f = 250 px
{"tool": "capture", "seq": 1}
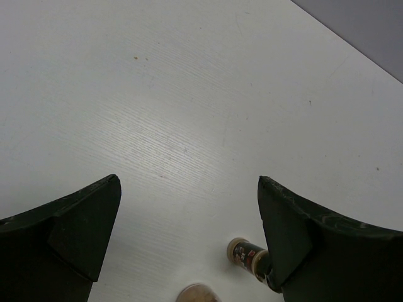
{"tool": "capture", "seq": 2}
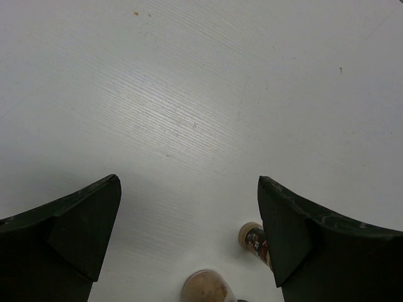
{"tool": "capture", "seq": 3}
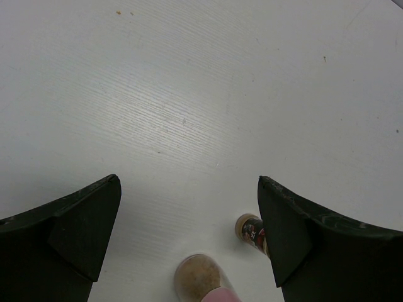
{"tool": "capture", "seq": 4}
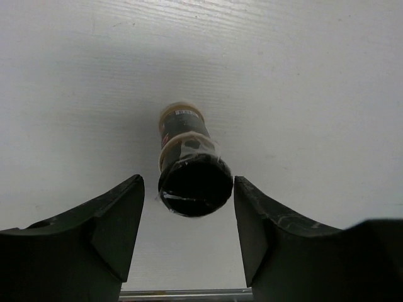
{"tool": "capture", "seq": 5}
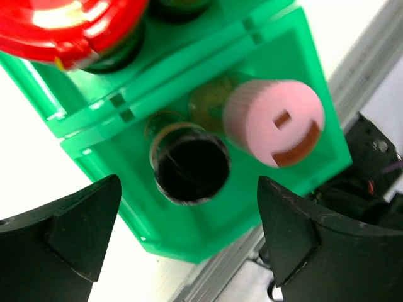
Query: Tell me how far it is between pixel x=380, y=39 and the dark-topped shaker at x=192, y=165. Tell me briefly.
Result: Straight line: 29.0cm.
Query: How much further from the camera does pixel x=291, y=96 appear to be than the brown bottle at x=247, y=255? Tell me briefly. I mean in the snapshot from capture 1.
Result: Something like 11.5cm.
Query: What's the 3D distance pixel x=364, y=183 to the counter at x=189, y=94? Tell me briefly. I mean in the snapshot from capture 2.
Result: ~32.9cm
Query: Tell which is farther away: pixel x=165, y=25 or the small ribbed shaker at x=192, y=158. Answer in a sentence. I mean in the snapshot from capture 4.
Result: Pixel x=165, y=25 is the more distant one.
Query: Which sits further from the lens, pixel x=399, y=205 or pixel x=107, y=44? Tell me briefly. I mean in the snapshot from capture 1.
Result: Probably pixel x=399, y=205.
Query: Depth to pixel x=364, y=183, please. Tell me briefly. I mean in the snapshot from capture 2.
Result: About 40.9cm from the camera.
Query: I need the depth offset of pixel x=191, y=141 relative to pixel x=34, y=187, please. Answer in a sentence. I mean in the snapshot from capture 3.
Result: Pixel x=191, y=141 is farther by 5.6cm.
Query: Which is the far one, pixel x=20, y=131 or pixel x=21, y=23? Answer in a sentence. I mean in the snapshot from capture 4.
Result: Pixel x=20, y=131 is the farther one.
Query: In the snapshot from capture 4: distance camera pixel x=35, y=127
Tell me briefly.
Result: Around 21.0cm.
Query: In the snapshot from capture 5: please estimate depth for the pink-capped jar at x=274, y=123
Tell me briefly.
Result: Depth: 12.9cm.
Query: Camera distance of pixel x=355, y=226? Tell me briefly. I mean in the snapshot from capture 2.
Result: Somewhere near 7.4cm.
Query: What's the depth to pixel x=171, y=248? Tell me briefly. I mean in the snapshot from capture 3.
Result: Depth: 31.7cm.
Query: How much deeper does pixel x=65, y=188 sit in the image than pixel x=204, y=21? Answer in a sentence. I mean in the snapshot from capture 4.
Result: Pixel x=65, y=188 sits 5.1cm further back.
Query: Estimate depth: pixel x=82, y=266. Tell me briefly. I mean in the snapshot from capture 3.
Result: Looks like 10.2cm.
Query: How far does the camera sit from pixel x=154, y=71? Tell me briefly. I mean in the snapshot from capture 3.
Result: Estimated at 30.9cm.
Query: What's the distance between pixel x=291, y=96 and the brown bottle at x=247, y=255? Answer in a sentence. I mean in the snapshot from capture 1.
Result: It's about 28.5cm.
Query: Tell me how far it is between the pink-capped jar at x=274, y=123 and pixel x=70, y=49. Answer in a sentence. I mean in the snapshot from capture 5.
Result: It's about 9.7cm.
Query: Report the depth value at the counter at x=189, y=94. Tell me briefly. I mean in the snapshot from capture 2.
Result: Approximately 31.6cm.
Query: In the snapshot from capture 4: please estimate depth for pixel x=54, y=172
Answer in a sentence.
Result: It's roughly 23.2cm from the lens.
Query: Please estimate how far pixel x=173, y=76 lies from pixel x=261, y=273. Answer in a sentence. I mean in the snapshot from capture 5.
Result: I get 26.1cm.
